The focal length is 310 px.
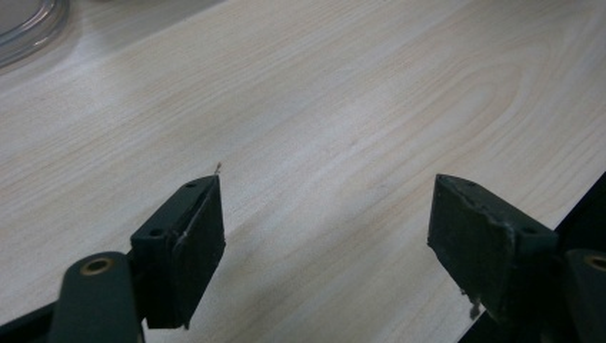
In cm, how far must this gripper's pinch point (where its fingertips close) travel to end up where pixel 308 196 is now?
1.8

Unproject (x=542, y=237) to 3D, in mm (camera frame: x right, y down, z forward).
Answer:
(48, 13, 62)

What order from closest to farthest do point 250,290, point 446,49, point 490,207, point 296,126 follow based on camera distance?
point 490,207, point 250,290, point 296,126, point 446,49

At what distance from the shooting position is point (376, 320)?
4.41 inches

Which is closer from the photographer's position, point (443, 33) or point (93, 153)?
point (93, 153)

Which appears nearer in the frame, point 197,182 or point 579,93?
point 197,182

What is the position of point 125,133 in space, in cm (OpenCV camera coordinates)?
(-7.9, -1.7, 13.7)

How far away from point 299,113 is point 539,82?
0.127 m

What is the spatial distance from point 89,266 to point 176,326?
2.2cm

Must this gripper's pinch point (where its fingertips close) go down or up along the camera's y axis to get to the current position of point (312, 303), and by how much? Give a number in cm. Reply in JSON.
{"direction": "down", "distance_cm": 4.1}

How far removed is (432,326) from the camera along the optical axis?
11.2 centimetres

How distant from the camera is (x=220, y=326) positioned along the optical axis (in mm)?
109

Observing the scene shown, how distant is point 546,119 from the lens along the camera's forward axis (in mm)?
151

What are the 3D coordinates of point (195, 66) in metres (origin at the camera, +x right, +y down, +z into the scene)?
(-0.054, -0.052, 0.153)

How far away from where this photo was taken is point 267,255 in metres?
0.119

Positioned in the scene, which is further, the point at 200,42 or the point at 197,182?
the point at 200,42

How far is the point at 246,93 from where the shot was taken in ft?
0.486

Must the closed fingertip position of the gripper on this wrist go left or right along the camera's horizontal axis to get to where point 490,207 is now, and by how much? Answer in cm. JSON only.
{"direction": "right", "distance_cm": 3.5}

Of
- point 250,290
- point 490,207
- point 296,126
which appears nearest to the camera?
point 490,207

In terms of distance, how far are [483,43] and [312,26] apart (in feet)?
0.309

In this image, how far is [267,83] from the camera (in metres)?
0.151

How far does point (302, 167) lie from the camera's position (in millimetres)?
134

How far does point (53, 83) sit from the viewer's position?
5.72 inches

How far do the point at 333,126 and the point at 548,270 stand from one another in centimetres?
9.7

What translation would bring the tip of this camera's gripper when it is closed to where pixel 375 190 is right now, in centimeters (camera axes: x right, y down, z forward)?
(2.1, 0.1, 1.8)

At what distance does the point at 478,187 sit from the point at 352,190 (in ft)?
0.181
